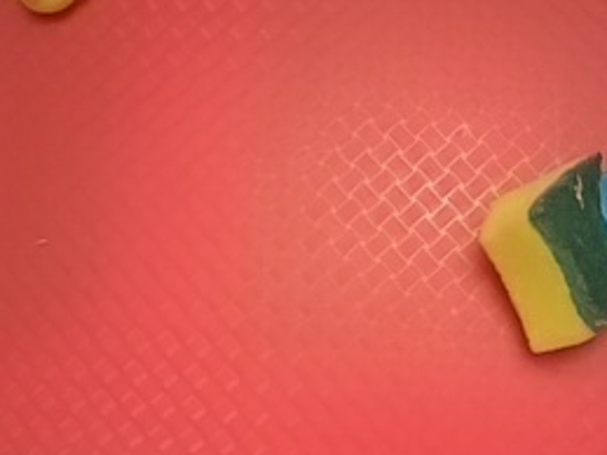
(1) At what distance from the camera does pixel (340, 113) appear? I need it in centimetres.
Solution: around 30 centimetres
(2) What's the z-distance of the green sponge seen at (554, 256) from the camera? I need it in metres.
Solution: around 0.24 metres
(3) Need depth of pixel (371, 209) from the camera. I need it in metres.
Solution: around 0.29 metres
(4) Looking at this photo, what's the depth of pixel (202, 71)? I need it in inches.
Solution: around 12 inches
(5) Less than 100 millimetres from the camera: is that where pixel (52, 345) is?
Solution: no
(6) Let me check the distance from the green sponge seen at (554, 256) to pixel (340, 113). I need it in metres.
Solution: around 0.10 metres
